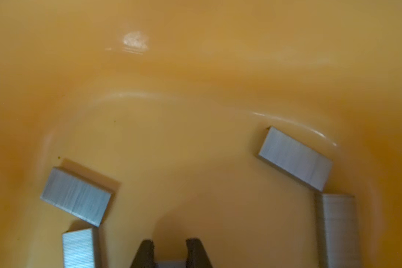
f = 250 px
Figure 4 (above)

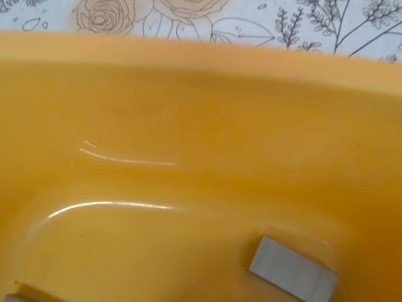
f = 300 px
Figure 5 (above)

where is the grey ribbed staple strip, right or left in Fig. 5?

right

